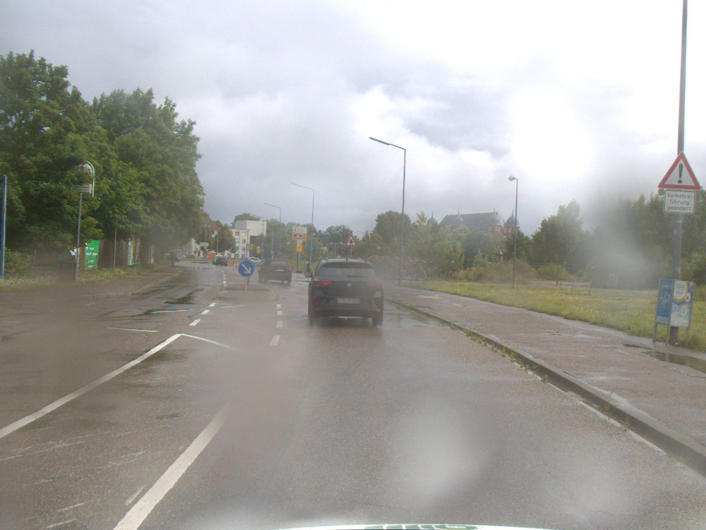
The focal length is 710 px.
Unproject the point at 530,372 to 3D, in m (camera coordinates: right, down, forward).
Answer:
(2.64, 1.52, 10.50)

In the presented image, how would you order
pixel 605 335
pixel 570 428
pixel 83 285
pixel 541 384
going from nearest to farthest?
pixel 570 428
pixel 541 384
pixel 605 335
pixel 83 285

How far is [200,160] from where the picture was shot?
60.1 m

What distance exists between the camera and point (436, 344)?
1373cm

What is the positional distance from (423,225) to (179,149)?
23.9 metres

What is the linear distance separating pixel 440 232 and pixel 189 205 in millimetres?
25497

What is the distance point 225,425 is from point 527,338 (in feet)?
29.6

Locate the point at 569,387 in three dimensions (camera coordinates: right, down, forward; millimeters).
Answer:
(2779, 1499, 9040)

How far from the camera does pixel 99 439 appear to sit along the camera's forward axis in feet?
20.8

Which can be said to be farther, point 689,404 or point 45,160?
point 45,160

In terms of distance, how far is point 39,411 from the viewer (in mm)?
7560

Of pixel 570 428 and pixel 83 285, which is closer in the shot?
pixel 570 428

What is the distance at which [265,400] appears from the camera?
27.0 ft

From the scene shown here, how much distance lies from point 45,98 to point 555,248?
36452 millimetres

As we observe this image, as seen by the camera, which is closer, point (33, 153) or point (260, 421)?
point (260, 421)

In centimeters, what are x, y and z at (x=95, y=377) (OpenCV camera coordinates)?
(-339, 141, 958)

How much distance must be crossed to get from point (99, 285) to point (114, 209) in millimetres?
8829

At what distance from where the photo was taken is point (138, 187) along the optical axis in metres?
42.0

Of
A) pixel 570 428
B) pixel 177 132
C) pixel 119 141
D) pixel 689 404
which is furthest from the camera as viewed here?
pixel 177 132

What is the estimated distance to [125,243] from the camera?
4557 cm

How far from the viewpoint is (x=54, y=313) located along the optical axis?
19638mm

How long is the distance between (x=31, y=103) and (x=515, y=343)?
25.8 metres

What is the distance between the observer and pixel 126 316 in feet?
62.6
